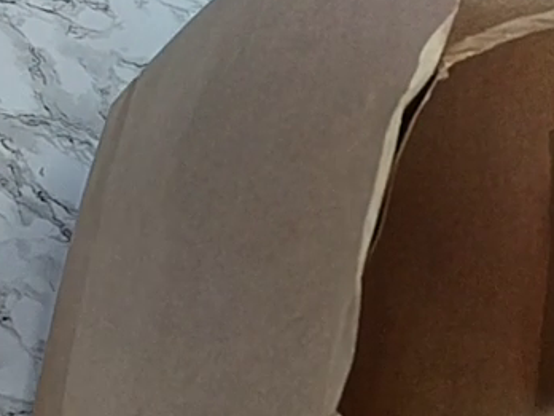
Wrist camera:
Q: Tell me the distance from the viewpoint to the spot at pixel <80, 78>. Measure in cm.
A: The spot at pixel <80, 78> appears at a camera distance of 45.5 centimetres.
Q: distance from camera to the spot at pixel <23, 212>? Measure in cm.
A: The spot at pixel <23, 212> appears at a camera distance of 38.8 centimetres.
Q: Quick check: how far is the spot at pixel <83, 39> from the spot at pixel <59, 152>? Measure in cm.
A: The real-world distance between the spot at pixel <83, 39> and the spot at pixel <59, 152> is approximately 12.2 centimetres.
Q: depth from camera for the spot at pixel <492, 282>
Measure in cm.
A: From the viewpoint of this photo, the spot at pixel <492, 282> is 17.8 centimetres away.
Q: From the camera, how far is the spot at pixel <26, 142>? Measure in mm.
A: The spot at pixel <26, 142> is at a depth of 408 millimetres.
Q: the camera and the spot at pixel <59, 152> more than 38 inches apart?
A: no
